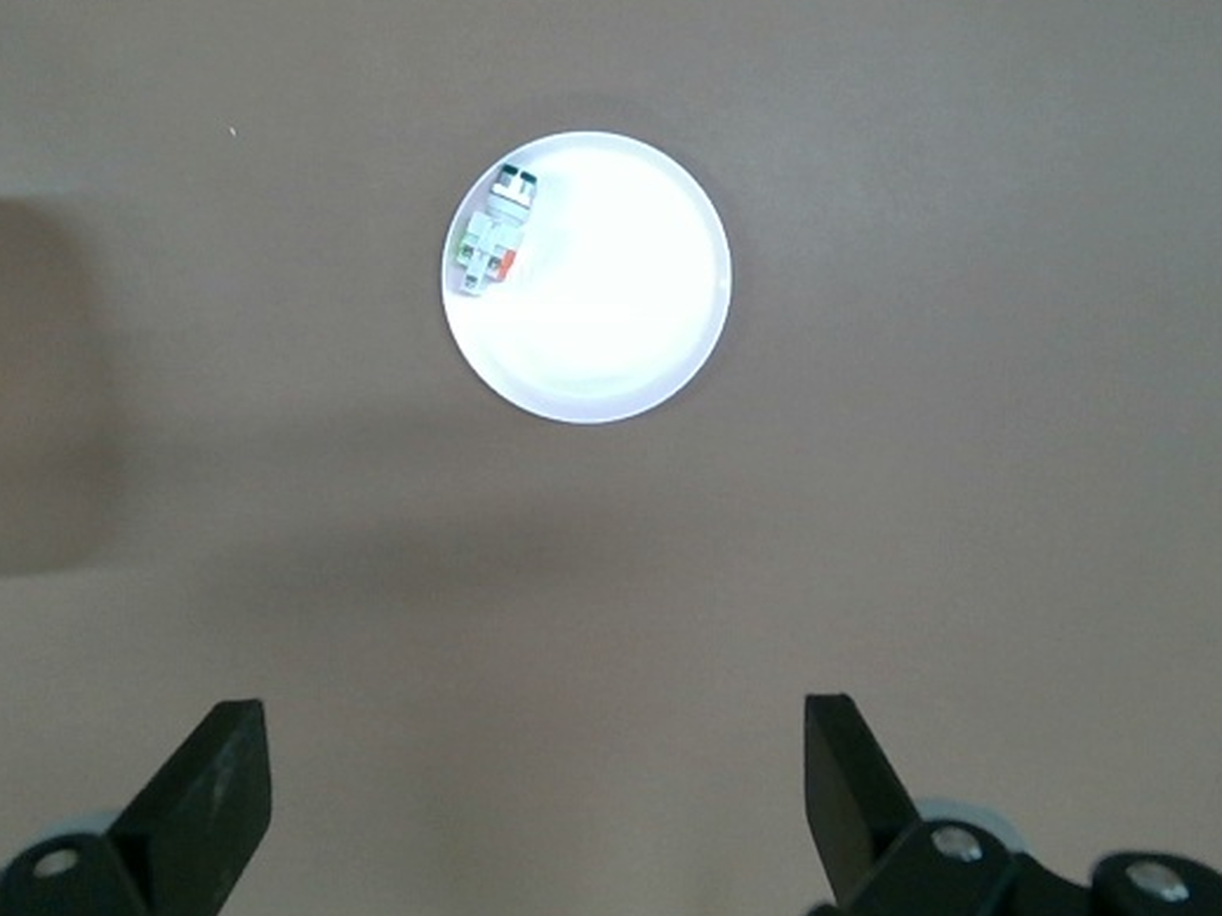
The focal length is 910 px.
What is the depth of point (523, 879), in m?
0.645
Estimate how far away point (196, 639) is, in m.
0.632
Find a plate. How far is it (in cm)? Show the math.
Pixel: (603, 319)
Opposite edges: (441, 277), (731, 277)
Span in the image = 731 - 441 = 290 px
Actual span ≈ 18.5 cm
Depth = focal length × actual span / span in the image = 910 × 18.5 / 290 = 58.1 cm
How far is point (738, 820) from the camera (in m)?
0.635
